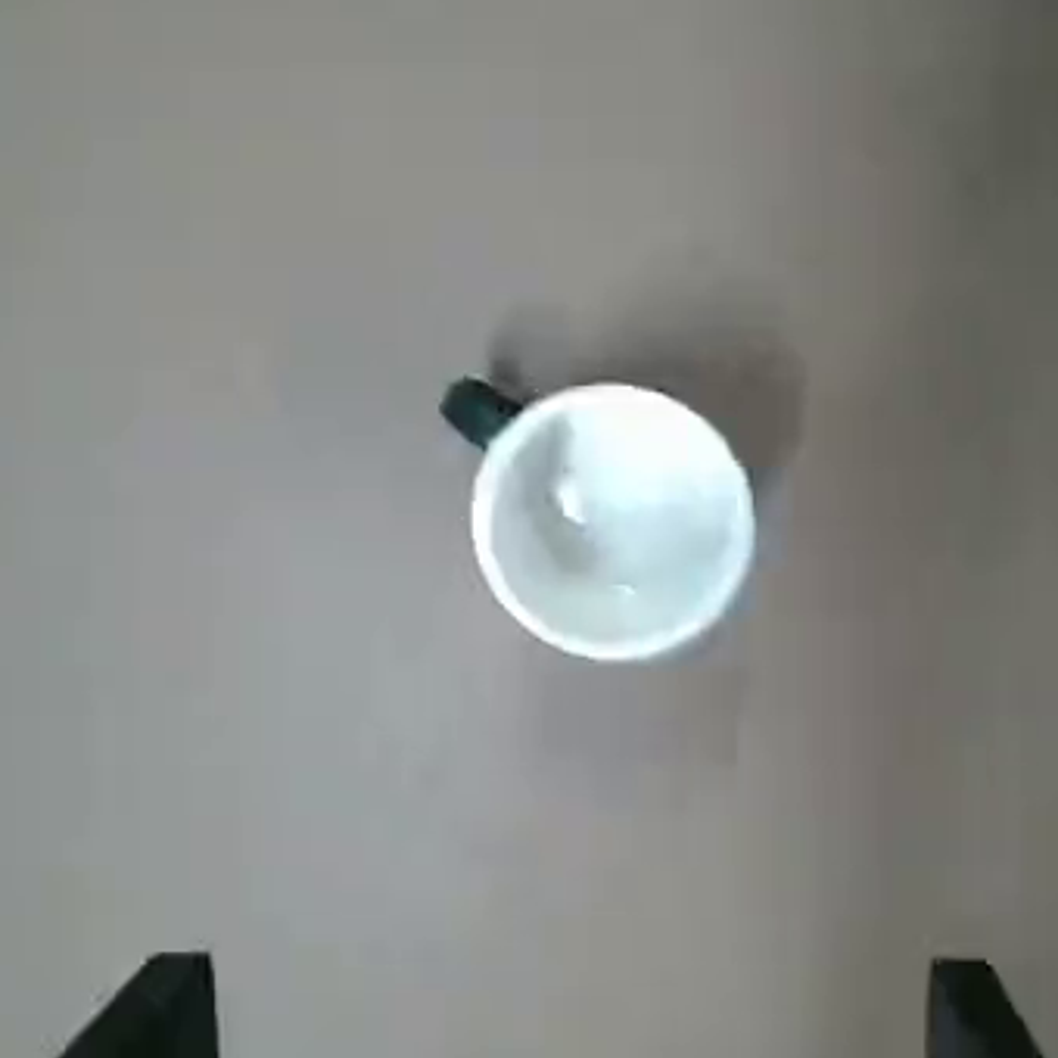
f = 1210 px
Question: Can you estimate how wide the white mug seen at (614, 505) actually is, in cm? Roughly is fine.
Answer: 10 cm

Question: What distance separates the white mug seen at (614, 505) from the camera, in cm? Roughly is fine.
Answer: 50 cm

